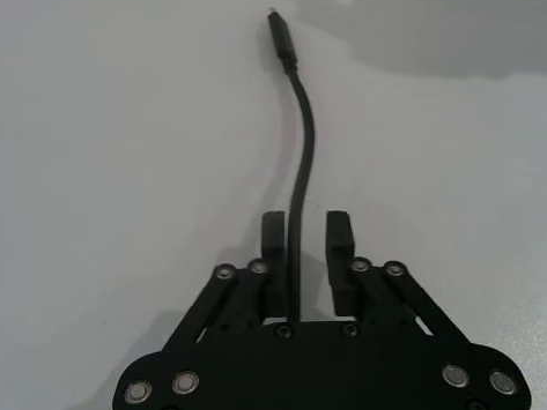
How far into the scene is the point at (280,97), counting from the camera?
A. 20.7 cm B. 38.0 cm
A.
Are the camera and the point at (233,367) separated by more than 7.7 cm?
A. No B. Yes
B.
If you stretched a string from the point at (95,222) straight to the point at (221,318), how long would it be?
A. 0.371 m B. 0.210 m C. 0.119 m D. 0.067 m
D.
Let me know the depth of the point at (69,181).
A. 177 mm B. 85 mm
A.
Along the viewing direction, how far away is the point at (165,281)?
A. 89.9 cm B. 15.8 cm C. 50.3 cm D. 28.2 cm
B.
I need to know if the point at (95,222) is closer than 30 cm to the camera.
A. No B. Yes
B.
